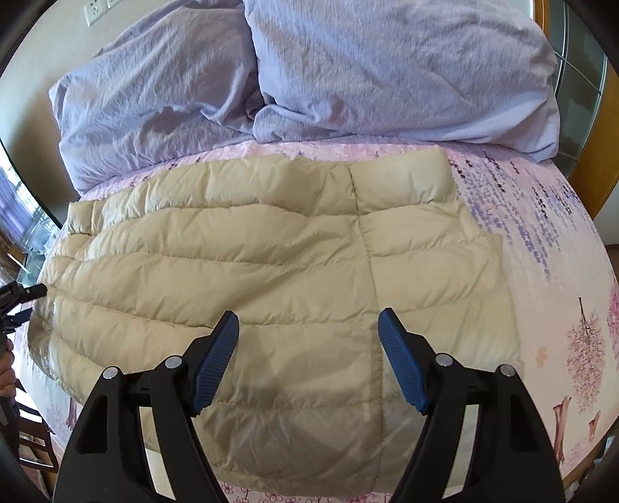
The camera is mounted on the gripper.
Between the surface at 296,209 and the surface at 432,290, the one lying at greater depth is the surface at 296,209.
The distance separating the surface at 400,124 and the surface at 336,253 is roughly 26 cm.
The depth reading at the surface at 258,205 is 16 cm.
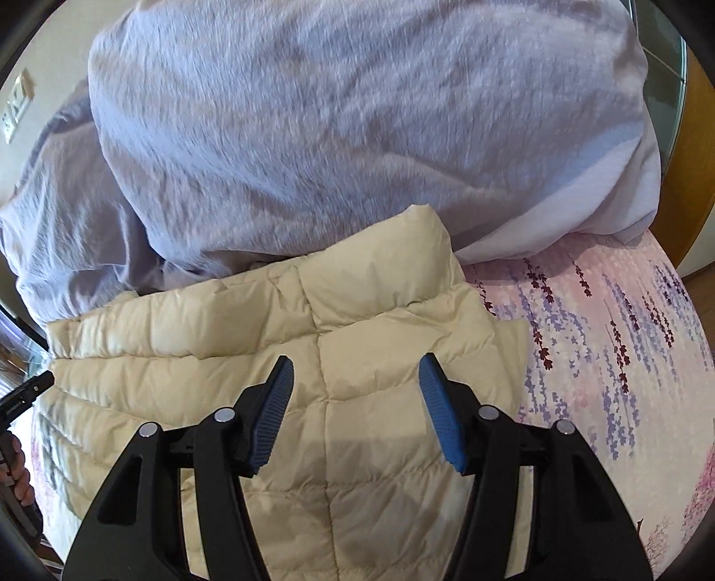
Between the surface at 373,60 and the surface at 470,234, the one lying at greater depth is the surface at 470,234.
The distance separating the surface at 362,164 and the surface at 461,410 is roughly 14 cm.
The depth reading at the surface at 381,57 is 11 cm.
